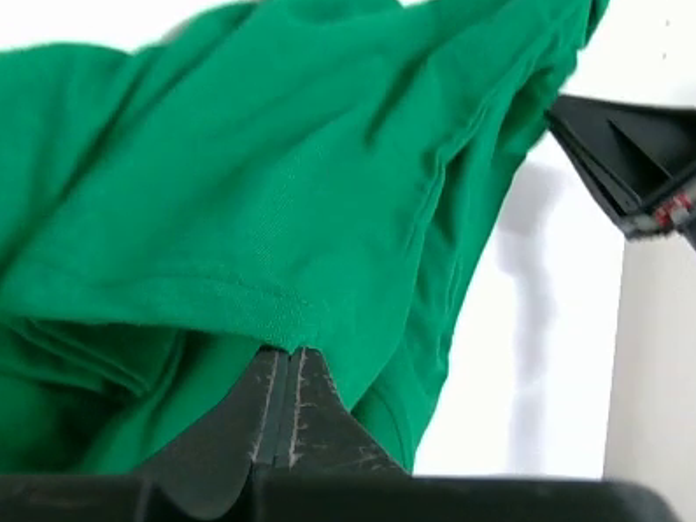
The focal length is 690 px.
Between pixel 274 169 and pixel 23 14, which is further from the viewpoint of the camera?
pixel 274 169

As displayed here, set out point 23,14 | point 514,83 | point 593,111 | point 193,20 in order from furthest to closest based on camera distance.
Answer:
point 593,111 → point 514,83 → point 193,20 → point 23,14

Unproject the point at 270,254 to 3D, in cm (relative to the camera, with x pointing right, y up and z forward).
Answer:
(-2.6, 0.2, 22.9)

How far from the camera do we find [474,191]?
1.092ft

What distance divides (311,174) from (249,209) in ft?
0.116

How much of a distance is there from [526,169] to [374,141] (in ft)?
0.735

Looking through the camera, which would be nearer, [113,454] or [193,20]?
[113,454]

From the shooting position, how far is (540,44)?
33.2cm

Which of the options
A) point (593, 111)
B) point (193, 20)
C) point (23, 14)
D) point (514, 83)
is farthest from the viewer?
point (593, 111)

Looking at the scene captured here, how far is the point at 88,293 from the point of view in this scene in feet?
0.625

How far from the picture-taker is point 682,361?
2.258ft

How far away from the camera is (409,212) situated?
0.289 meters

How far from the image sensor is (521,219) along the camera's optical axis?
1.569ft

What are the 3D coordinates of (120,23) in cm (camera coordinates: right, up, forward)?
(-7.1, 7.4, 21.3)

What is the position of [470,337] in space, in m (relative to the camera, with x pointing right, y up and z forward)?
(0.075, -0.047, 0.426)

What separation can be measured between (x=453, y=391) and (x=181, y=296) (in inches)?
9.76

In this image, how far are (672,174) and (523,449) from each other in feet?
0.749

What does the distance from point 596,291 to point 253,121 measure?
1.510 feet

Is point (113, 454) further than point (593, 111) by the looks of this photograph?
No

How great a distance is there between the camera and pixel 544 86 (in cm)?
37.3

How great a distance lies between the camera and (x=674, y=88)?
2.092 ft

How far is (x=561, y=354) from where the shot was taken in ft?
1.839

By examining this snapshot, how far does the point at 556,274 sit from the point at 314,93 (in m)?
0.330
